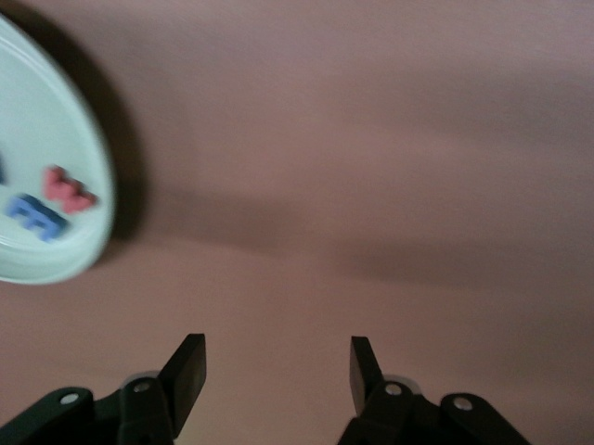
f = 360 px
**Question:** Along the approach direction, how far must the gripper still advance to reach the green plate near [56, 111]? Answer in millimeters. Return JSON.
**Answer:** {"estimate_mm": 77}

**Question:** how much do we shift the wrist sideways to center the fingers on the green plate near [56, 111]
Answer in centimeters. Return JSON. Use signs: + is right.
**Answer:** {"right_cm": -14.7}

